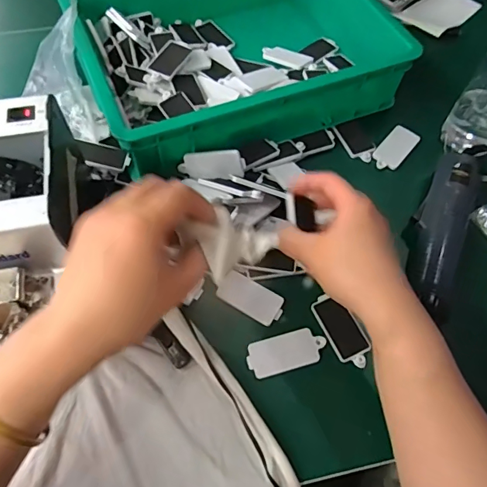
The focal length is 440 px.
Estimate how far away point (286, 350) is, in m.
0.401
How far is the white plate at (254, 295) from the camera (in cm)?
42.7
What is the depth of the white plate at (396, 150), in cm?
51.3
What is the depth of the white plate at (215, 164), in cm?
46.1
